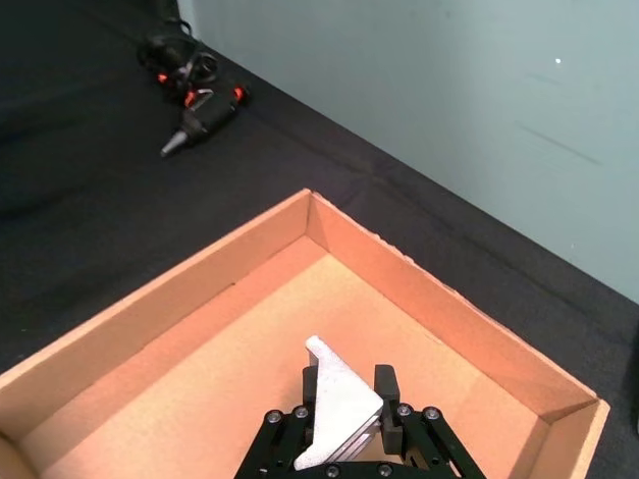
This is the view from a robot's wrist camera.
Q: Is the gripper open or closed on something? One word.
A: Closed
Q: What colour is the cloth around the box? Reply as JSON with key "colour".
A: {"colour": "black"}
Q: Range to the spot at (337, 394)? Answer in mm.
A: ~139 mm
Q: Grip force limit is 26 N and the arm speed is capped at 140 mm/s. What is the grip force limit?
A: The grip force limit is 26 N.
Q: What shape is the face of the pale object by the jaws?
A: It looks roughly triangular.
